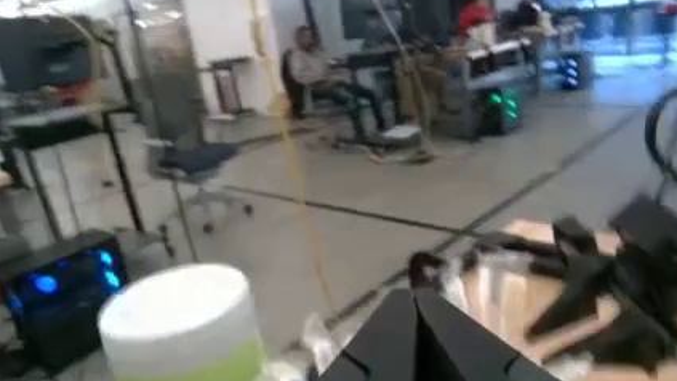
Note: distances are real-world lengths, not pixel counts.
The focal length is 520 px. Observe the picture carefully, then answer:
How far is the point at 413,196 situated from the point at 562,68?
2835 millimetres

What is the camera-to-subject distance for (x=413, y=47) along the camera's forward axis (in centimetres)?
495.7

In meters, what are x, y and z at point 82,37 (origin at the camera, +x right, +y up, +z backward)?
(-1.347, 0.803, -2.823)

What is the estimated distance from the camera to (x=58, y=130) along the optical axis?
9.364 ft

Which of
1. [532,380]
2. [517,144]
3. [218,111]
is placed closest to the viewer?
[532,380]

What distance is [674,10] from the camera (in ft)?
15.72

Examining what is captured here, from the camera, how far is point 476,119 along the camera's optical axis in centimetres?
494.5

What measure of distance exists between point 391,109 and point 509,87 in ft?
3.89

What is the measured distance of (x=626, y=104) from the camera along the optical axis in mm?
5152

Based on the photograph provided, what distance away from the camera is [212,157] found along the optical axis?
357.5 cm

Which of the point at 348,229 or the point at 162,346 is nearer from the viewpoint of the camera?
the point at 162,346

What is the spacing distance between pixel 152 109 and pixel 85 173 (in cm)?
58.8

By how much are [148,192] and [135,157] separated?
30.1 cm

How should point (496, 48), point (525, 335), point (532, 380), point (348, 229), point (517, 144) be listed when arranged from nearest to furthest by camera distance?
point (532, 380) < point (525, 335) < point (348, 229) < point (517, 144) < point (496, 48)

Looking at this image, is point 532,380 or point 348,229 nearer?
point 532,380

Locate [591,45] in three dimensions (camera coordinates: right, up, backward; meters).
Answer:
(2.579, 1.474, -5.222)

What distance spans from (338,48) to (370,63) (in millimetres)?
332

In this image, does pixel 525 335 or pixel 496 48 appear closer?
pixel 525 335

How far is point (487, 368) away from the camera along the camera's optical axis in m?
0.07

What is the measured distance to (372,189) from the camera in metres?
4.02

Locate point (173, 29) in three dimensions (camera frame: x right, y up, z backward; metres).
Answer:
(-1.657, 1.619, -5.383)

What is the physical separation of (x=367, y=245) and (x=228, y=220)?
1.23 metres

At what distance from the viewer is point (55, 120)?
2820mm
